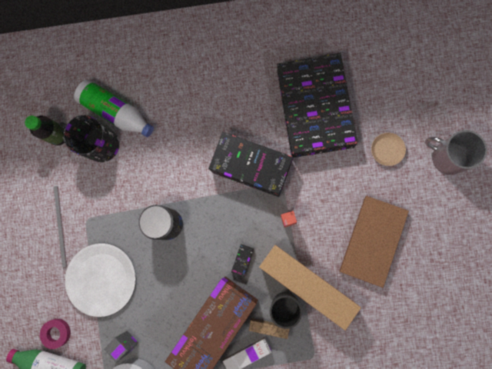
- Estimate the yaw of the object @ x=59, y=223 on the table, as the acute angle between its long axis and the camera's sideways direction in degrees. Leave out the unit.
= 80
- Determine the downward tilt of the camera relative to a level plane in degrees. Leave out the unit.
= 82
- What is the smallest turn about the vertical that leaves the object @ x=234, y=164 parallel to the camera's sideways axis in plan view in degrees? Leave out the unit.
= 21
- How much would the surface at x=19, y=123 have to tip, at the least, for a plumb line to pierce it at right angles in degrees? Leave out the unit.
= 0
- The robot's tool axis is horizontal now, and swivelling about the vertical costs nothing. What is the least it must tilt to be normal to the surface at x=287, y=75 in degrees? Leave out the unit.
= 90
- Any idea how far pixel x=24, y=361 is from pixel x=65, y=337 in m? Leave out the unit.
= 0.095
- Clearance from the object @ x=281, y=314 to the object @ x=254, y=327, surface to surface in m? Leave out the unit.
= 0.010
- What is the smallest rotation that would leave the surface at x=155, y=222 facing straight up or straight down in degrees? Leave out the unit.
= 0
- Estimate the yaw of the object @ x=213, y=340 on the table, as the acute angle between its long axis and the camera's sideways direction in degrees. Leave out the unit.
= 55
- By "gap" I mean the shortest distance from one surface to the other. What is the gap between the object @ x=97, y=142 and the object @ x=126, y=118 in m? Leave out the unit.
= 0.012
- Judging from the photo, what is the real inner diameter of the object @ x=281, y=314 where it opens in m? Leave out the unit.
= 0.059
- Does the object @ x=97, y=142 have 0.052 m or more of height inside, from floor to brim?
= yes
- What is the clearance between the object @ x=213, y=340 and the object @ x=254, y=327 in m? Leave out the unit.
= 0.010
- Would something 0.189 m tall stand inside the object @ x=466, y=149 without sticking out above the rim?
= no
